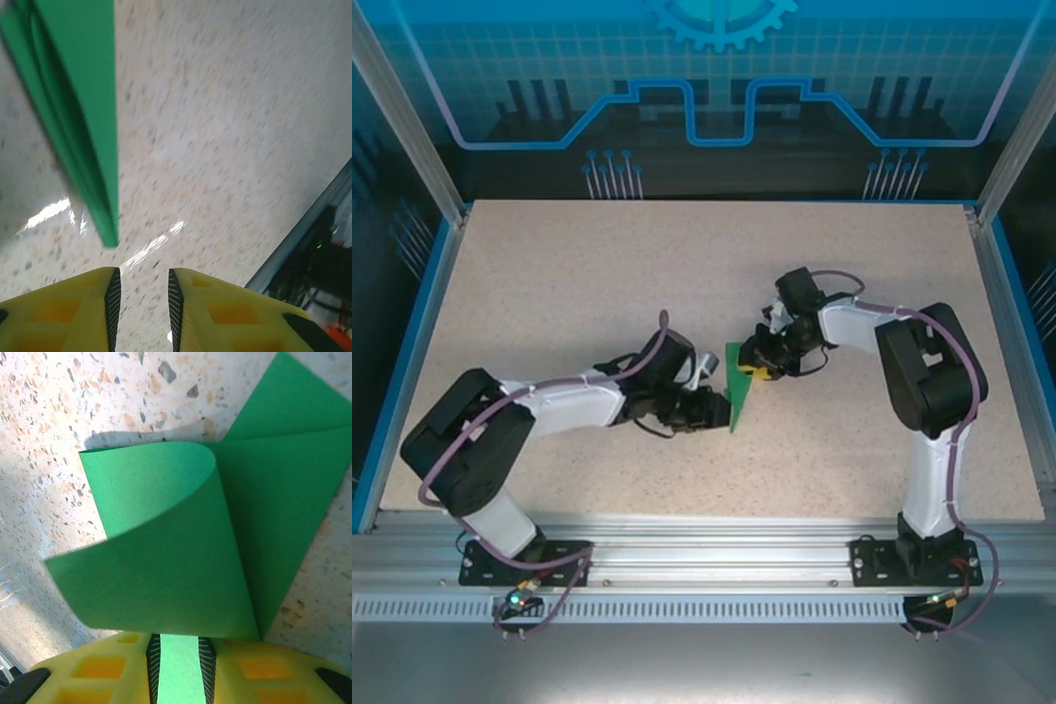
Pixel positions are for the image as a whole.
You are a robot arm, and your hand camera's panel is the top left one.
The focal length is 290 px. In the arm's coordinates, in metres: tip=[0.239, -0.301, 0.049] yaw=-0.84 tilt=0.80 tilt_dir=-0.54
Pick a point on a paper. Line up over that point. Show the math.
Paper: at (82, 110)
Going straight down, the gripper lands at: (73, 236)
Gap right in the image ≈ 0.005 m
Gap up in the image ≈ 0.053 m
Image right, in the arm's axes = (cos(yaw), sin(yaw)) = (cos(-0.84), sin(-0.84)) = (0.667, -0.745)
Image up, in the arm's axes = (-sin(yaw), cos(yaw)) = (0.745, 0.667)
Move = gap right · image right + gap up · image up = 0.005 · (0.667, -0.745) + 0.053 · (0.745, 0.667) = (0.043, 0.032) m
New position = tip + move = (0.239, -0.301) + (0.043, 0.032) = (0.282, -0.269) m
Length of the move = √(0.043² + 0.032²) = 0.054 m
Lined up before moving (within 0.02 m)? 0.054 ≥ 0.02, so no
